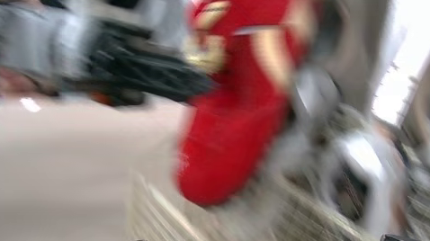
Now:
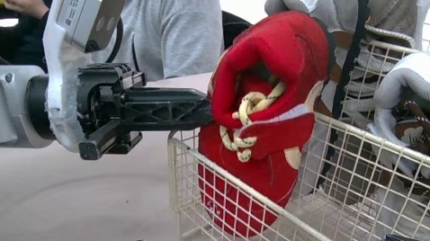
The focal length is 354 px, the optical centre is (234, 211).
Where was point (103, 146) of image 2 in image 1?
moved
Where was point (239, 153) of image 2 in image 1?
moved
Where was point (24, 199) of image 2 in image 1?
out of view
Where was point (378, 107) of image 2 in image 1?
[320, 172]
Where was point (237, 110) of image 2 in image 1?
moved
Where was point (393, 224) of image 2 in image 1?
out of view
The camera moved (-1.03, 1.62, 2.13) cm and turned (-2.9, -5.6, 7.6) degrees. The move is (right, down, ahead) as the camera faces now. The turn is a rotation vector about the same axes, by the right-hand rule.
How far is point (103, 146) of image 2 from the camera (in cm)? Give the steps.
Match in image 1: it moved, so can't triangulate
Estimated depth ≈ 23.5 cm
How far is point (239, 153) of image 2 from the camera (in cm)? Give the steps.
Match in image 1: it moved, so can't triangulate
Estimated depth ≈ 23.6 cm
